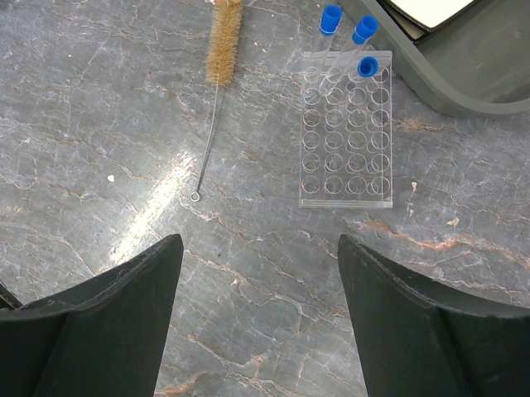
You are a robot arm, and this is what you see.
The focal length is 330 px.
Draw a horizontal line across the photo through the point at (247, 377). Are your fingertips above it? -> yes
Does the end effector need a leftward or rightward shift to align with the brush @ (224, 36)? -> left
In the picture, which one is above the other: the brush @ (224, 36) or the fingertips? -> the brush @ (224, 36)
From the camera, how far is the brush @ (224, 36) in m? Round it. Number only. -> 0.30
